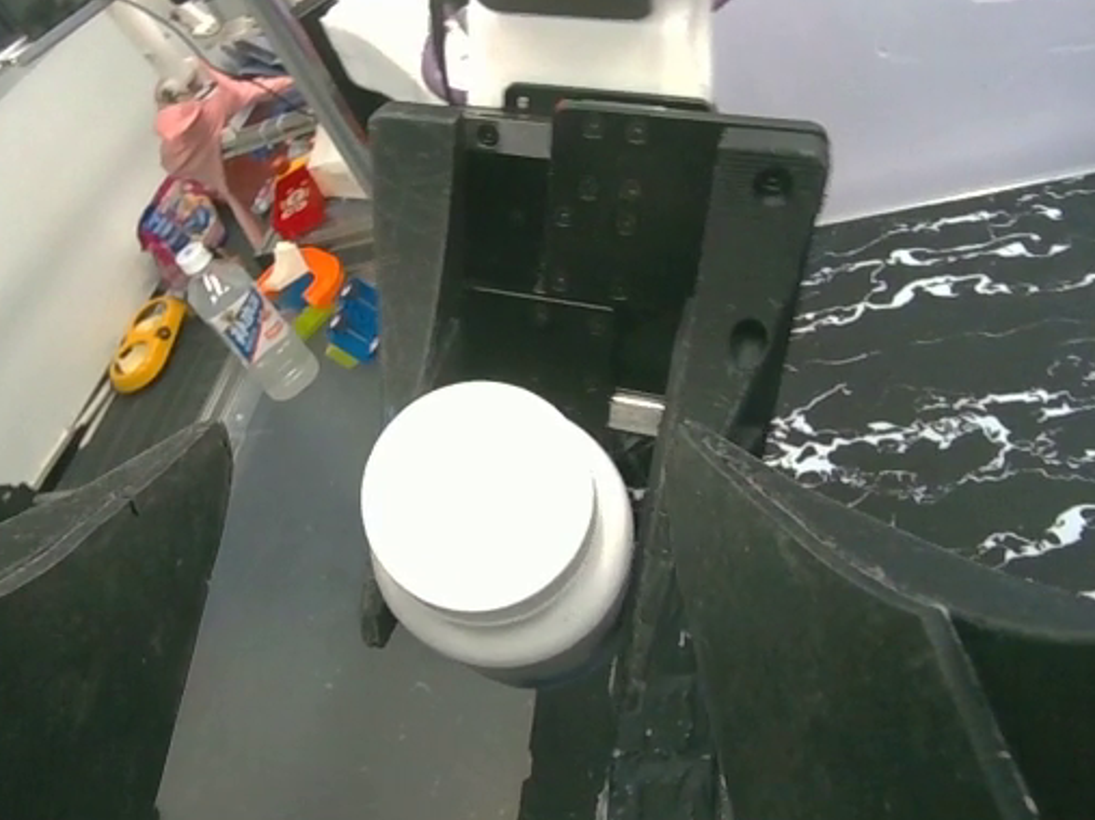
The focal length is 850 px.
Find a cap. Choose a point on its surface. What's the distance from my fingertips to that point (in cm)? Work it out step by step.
Where the fingertips would meet: at (443, 438), depth ≈ 14.9 cm
Cap: at (484, 501), depth ≈ 13.8 cm
Forward = object depth - fingertip depth = 13.8 - 14.9 = -1.1 cm
Right of the fingertips ≈ 0.7 cm
Down from the fingertips ≈ 0.9 cm
Straight-line distance = √(forward² + right² + down²) = √((-1.1)² + 0.7² + 0.9²) = 1.6 cm
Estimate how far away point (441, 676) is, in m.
0.618
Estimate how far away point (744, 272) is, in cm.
17.9
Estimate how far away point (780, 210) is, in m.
0.175
